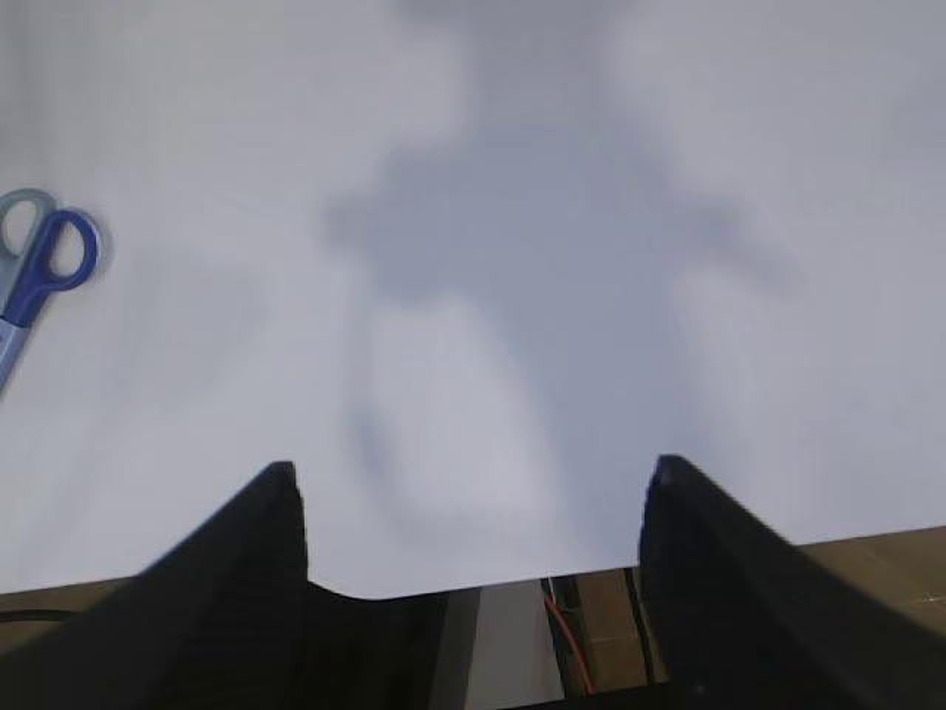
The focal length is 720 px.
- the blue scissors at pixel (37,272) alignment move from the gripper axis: Left 18.1 cm / down 3.5 cm.
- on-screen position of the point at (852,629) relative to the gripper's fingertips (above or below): Below.
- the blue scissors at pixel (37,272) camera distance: 31.3 cm.
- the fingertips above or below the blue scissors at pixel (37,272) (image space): Below.
